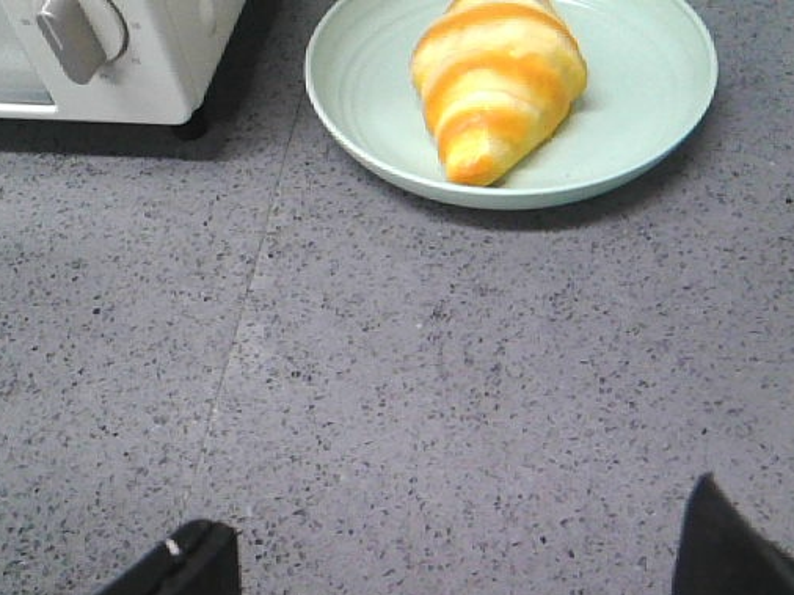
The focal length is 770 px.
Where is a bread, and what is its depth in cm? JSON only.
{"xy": [495, 80], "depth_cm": 34.1}
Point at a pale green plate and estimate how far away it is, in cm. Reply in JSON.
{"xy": [653, 77], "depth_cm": 39.1}
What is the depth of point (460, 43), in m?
0.35
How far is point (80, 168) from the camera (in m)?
0.38
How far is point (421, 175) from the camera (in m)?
0.36
